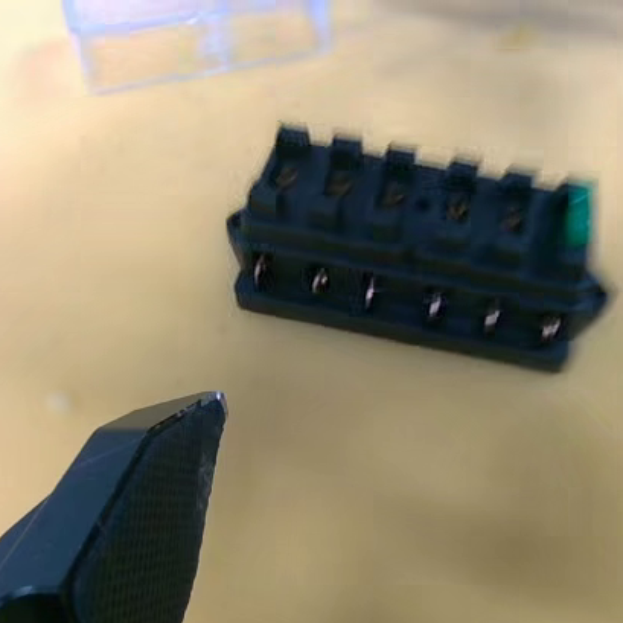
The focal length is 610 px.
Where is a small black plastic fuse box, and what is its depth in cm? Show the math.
Position in the image: (384, 244)
Opposite edges: (237, 212), (599, 282)
Apparent size = √((599 − 237)² + (282 − 212)²) = 369 px
Real size ≈ 9.4 cm
Distance from the camera = focal length × real size / apparent size = 610 × 9.4 / 369 = 15.5 cm
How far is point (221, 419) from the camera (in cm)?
9.9
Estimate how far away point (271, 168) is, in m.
0.161
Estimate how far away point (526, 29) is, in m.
0.230
